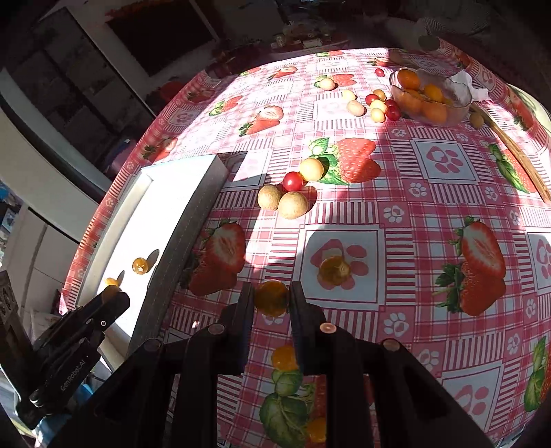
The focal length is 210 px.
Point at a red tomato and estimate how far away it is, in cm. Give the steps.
Pixel: (292, 181)
Endpoints: (282, 185), (302, 178)
Apparent size = sqrt((302 - 282)**2 + (185 - 178)**2) = 21 px
True size ~ 2.1 cm
Distance from the camera = focal length * true size / apparent size = 210 * 2.1 / 21 = 21.0 cm
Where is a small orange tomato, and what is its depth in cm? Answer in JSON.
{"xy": [271, 297], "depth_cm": 11.3}
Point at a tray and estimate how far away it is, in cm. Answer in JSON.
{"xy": [186, 221], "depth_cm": 21.4}
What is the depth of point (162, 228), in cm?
26.5
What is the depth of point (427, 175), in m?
0.16
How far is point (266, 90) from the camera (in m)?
0.38
